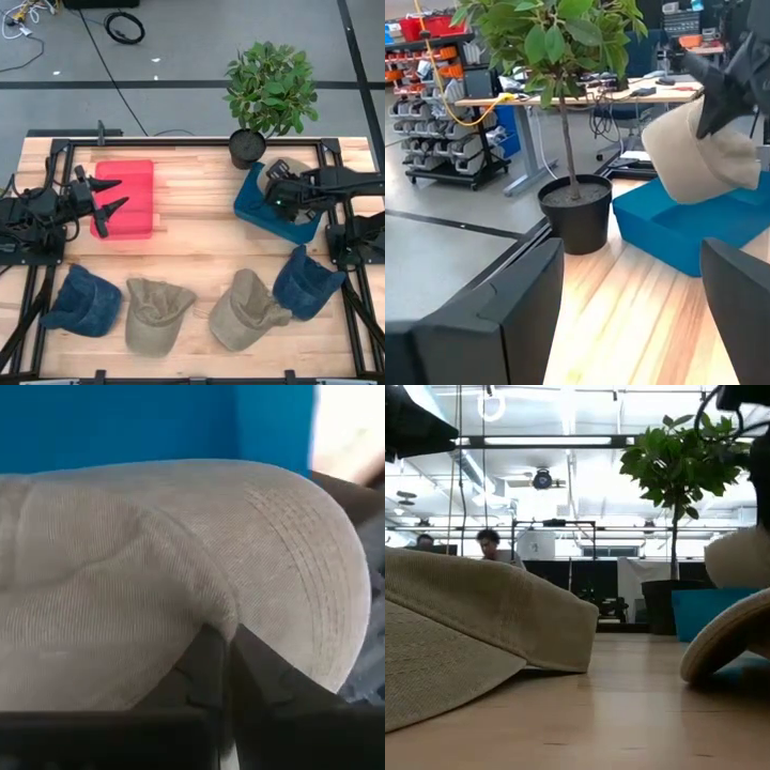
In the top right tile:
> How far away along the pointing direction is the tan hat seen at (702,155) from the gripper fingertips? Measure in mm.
About 368 millimeters.
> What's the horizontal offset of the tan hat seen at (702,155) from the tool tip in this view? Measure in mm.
124 millimeters to the right, more or less.
